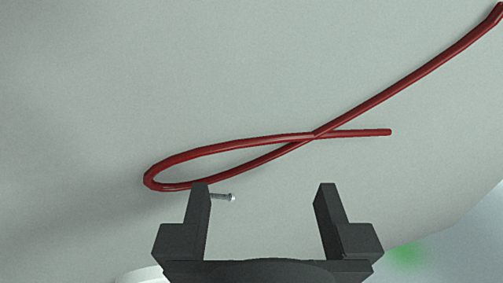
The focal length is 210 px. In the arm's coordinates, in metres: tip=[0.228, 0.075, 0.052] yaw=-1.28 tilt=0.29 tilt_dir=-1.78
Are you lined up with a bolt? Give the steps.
Bolt: at (223, 196)
Where the gripper would land: (250, 153)
Error right in the picture ≈ -0.026 m
Error up in the picture ≈ -0.051 m
Picture right, in the arm's axes = (cos(yaw), sin(yaw)) = (cos(-1.28), sin(-1.28)) = (0.287, -0.958)
Picture up, in the arm's axes = (-sin(yaw), cos(yaw)) = (0.958, 0.287)
Move = error right × picture right + error up × picture up = -0.026 × (0.287, -0.958) + (-0.051) × (0.958, 0.287) = (-0.056, 0.010) m
Goal = tip + move = (0.228, 0.075) + (-0.056, 0.010) = (0.172, 0.085) m
Length of the move = √((-0.056)² + 0.010²) = 0.057 m
Lined up (within 0.02 m)? 0.057 ≥ 0.02, so no
